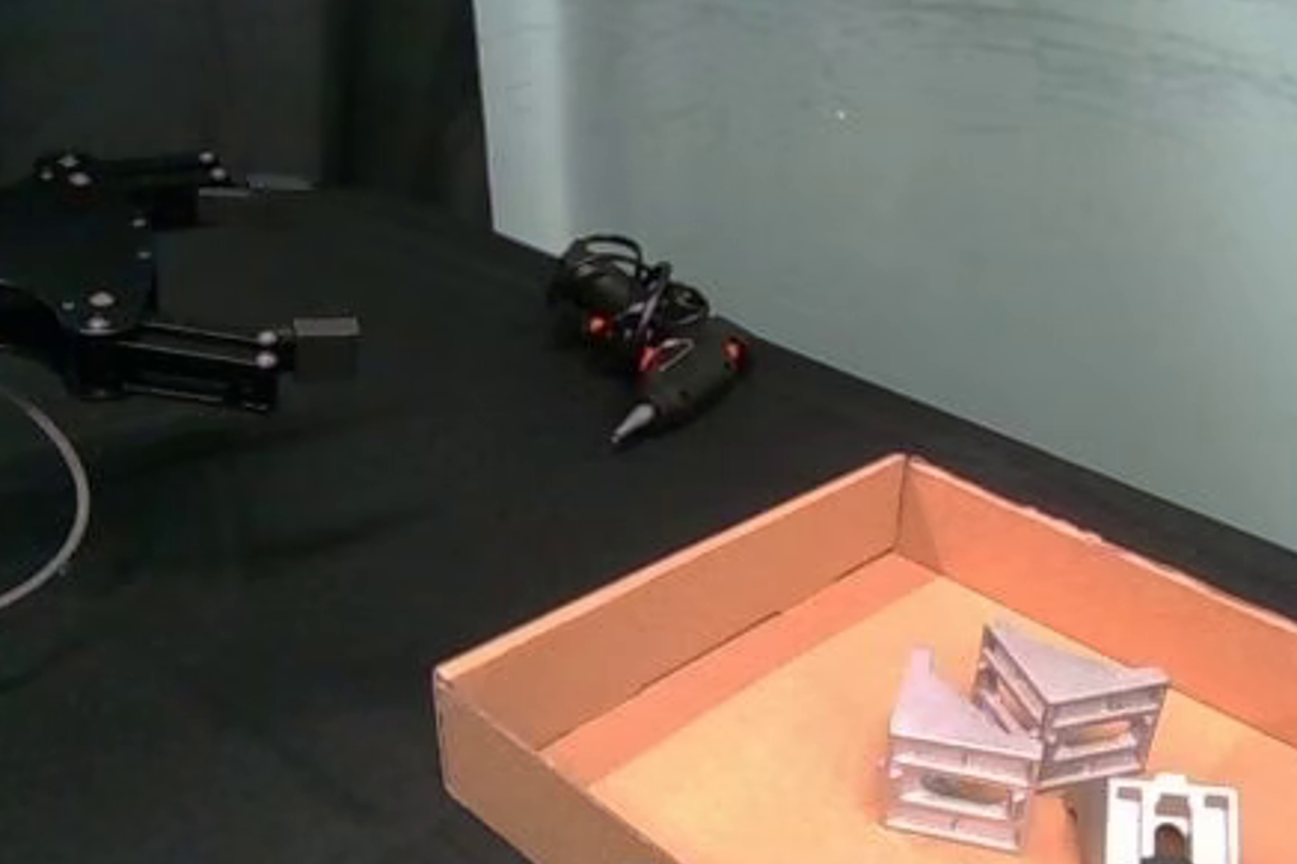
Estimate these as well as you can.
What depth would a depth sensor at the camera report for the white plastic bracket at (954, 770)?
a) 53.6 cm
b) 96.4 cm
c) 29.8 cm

c) 29.8 cm

